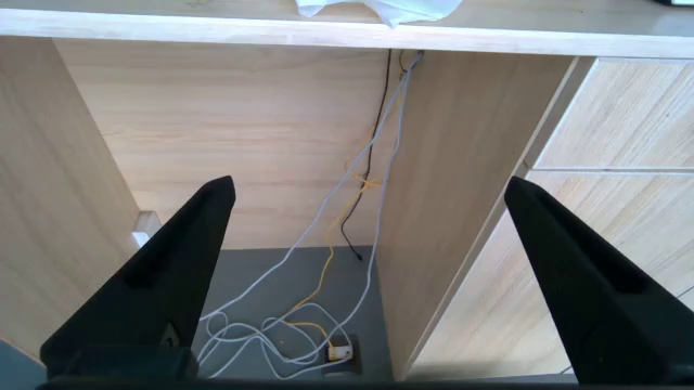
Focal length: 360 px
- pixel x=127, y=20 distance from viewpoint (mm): 239
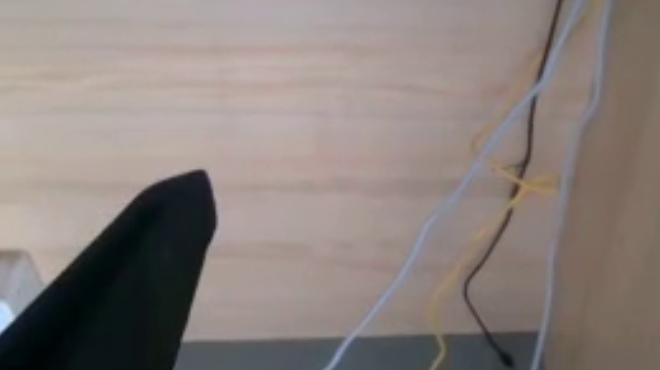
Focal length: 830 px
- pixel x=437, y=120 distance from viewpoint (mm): 958
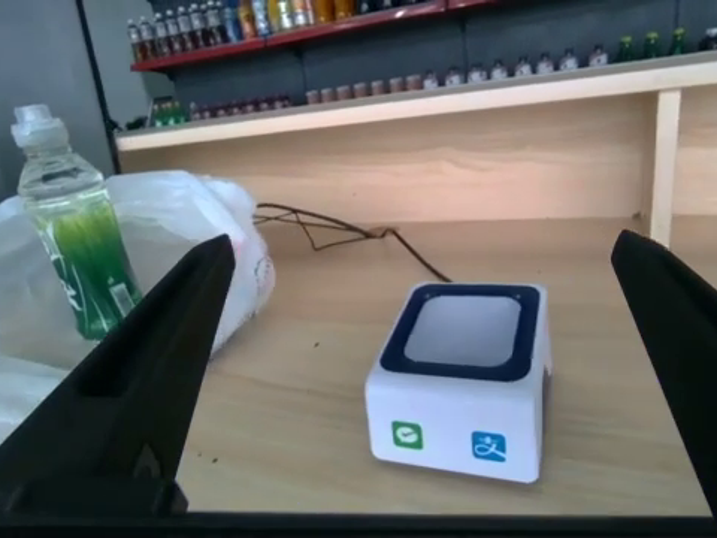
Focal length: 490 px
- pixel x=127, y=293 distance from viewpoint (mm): 506
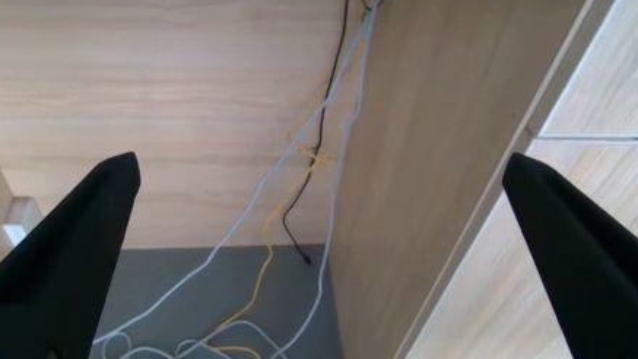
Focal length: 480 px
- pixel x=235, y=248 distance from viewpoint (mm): 1219
